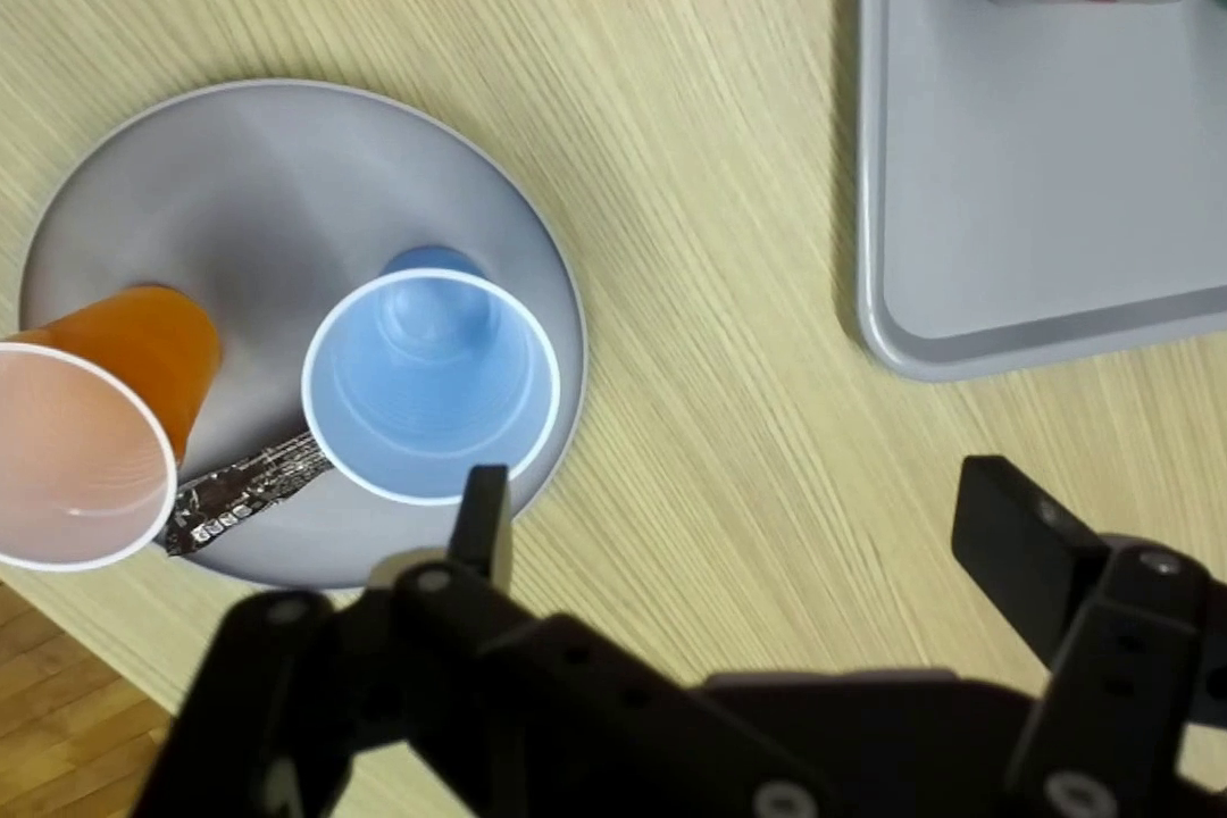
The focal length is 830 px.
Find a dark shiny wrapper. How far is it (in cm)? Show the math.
Location: (256, 485)
Edges: (224, 467), (252, 515)
Size in pixels = sqrt((252 - 224)^2 + (515 - 467)^2) = 56 px
Actual size: about 2.8 cm
Distance from the camera = focal length * actual size / size in pixels = 830 * 2.8 / 56 = 41.5 cm
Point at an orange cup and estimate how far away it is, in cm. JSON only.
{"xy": [163, 345], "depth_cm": 33.7}
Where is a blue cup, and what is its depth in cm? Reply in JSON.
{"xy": [432, 375], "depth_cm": 40.2}
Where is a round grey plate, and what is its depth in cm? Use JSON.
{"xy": [252, 136], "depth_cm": 36.5}
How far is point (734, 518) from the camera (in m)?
0.49
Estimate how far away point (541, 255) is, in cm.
40.3
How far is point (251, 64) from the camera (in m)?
0.36
